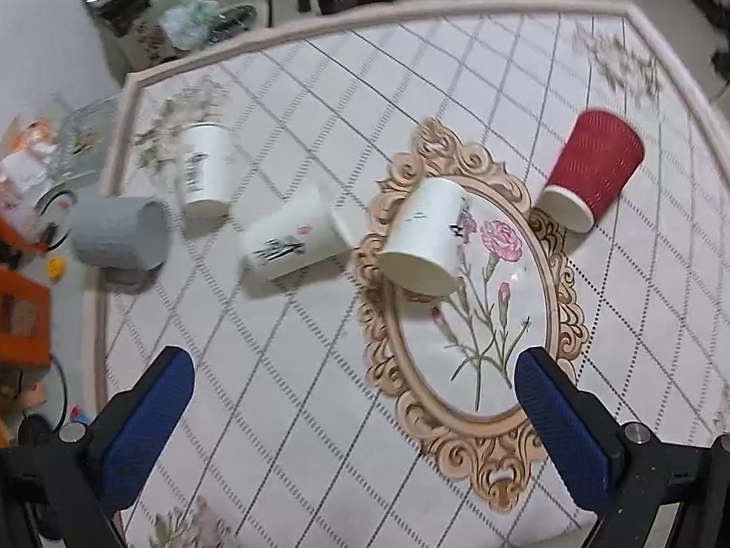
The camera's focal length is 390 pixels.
- If a cover slid in from the right edge of the image, would the white paper cup near (304,232) be hidden after or before the dark red ripple-walled paper cup near (602,152)?
- after
- Suppose the white paper cup near (304,232) gets packed so it sits right over the dark red ripple-walled paper cup near (602,152). In the photo, does the white paper cup near (304,232) move left or right?
- right
